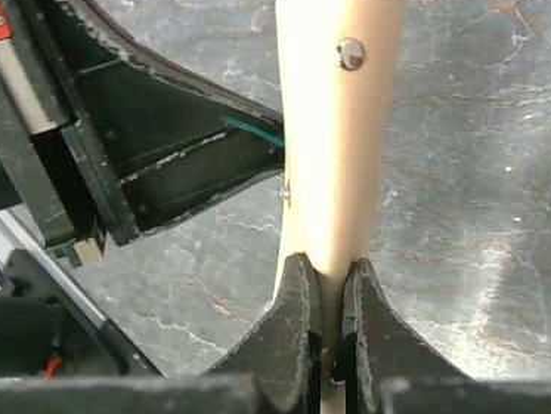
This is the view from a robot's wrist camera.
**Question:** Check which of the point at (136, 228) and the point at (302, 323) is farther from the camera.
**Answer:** The point at (136, 228)

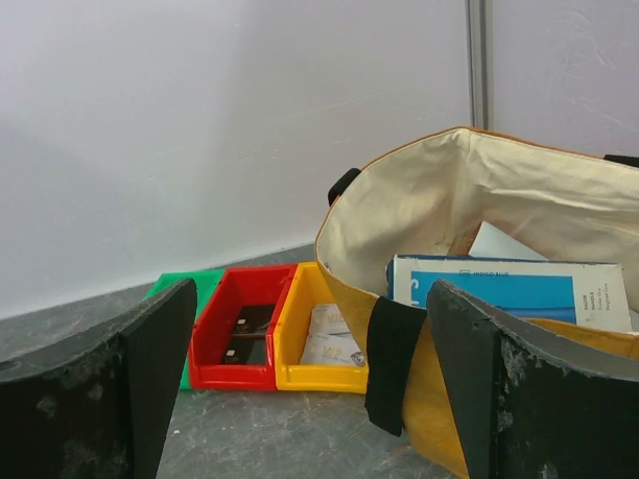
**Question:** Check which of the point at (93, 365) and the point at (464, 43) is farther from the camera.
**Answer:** The point at (464, 43)

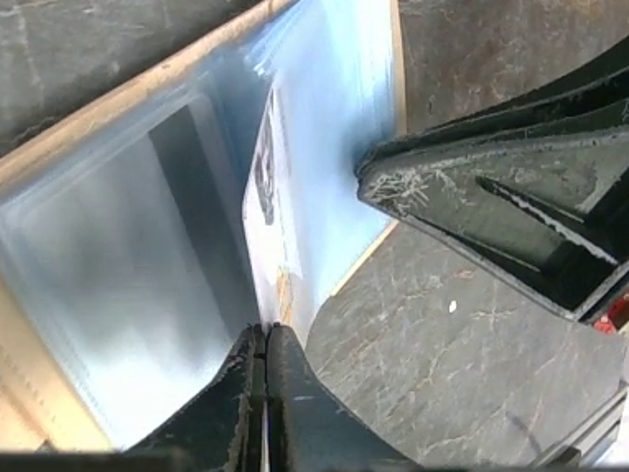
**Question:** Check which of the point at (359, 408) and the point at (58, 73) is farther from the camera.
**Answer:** The point at (359, 408)

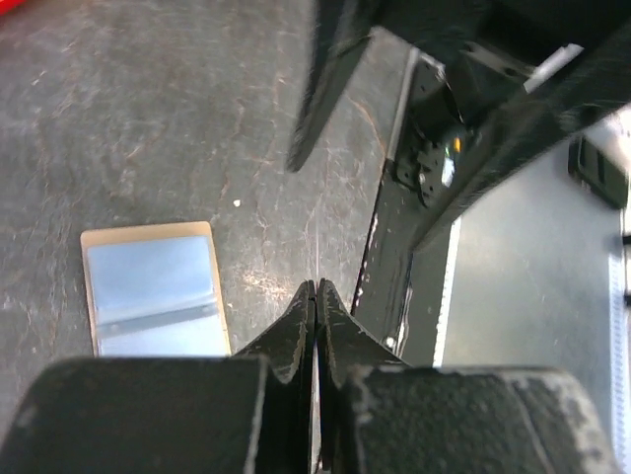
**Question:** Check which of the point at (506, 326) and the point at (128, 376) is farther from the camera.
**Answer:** The point at (506, 326)

